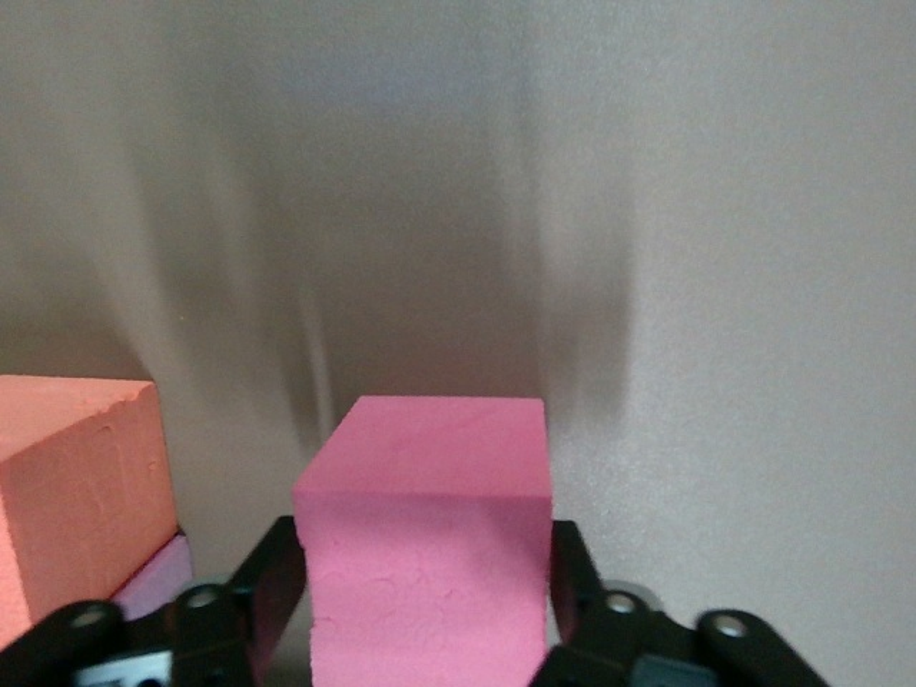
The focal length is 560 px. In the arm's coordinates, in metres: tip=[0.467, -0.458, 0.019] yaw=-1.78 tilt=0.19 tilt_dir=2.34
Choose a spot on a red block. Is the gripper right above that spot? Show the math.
Red block: at (428, 550)
Spot straight below the gripper: (427, 559)
Offset right in the picture ≈ 0.007 m
Offset up in the picture ≈ 0.026 m
Picture right, in the arm's axes = (cos(yaw), sin(yaw)) = (cos(-1.78), sin(-1.78)) = (-0.208, -0.978)
Picture up, in the arm's axes = (-sin(yaw), cos(yaw)) = (0.978, -0.208)
Move = offset right × picture right + offset up × picture up = 0.007 × (-0.208, -0.978) + 0.026 × (0.978, -0.208) = (0.024, -0.012) m
Goal = tip + move = (0.467, -0.458) + (0.024, -0.012) = (0.491, -0.470) m
Length of the move = √(0.024² + (-0.012)²) = 0.027 m
Lined up (within 0.02 m)? 0.027 ≥ 0.02, so no
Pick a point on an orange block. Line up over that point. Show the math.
Orange block: at (73, 493)
Spot straight below the gripper: (427, 559)
Offset right in the picture ≈ -0.097 m
Offset up in the picture ≈ 0.025 m
Picture right, in the arm's axes = (cos(yaw), sin(yaw)) = (cos(-1.78), sin(-1.78)) = (-0.208, -0.978)
Picture up, in the arm's axes = (-sin(yaw), cos(yaw)) = (0.978, -0.208)
Move = offset right × picture right + offset up × picture up = -0.097 × (-0.208, -0.978) + 0.025 × (0.978, -0.208) = (0.045, 0.090) m
Goal = tip + move = (0.467, -0.458) + (0.045, 0.090) = (0.512, -0.368) m
Length of the move = √(0.045² + 0.090²) = 0.101 m
Lined up before the move (within 0.02 m)? 0.101 ≥ 0.02, so no
